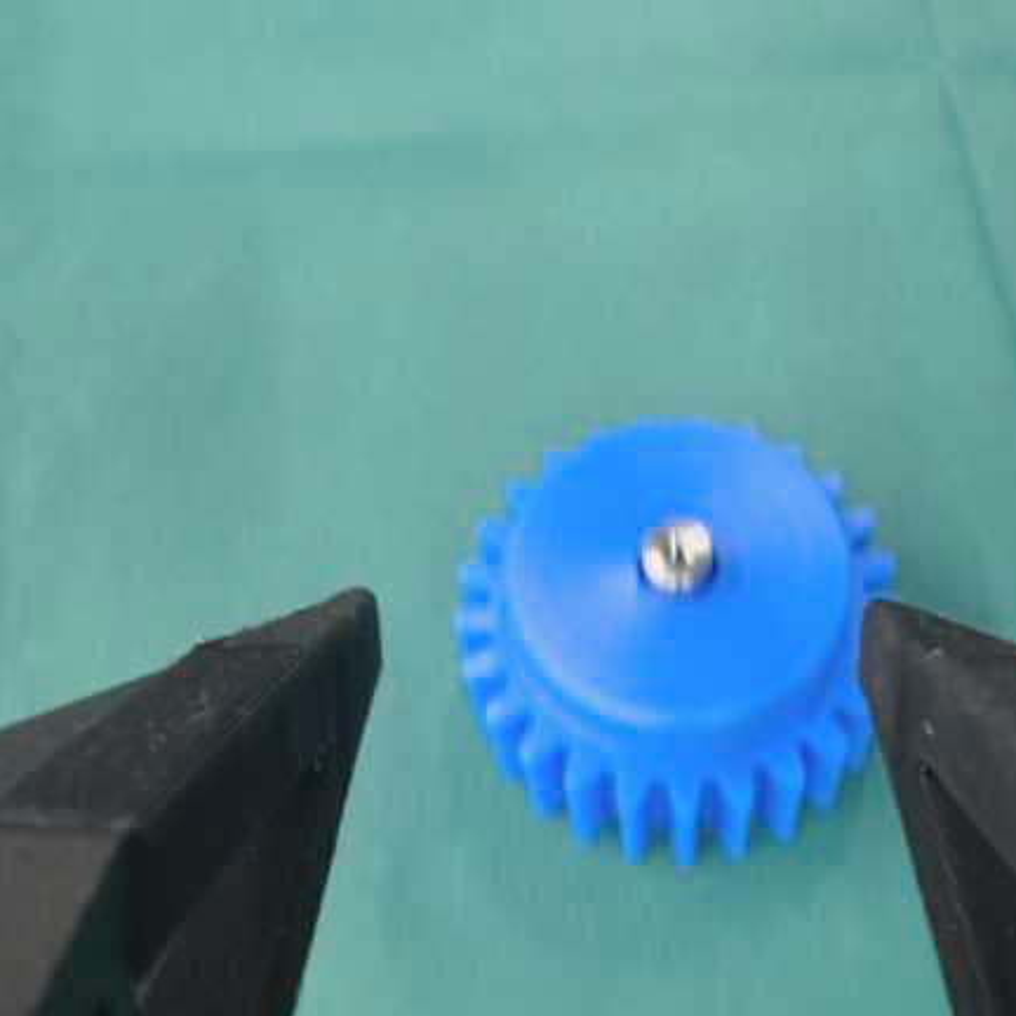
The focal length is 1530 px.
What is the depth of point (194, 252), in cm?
34.7
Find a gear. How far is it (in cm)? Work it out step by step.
Position in the image: (666, 598)
Endpoints: (635, 859), (700, 422)
Apparent span = sqrt((700 - 635)^2 + (859 - 422)^2) = 442 px
Real span: about 7.9 cm
Distance = focal length * real span / apparent span = 1530 * 7.9 / 442 = 27.3 cm
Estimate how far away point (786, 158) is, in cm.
35.5
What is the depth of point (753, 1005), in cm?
26.8
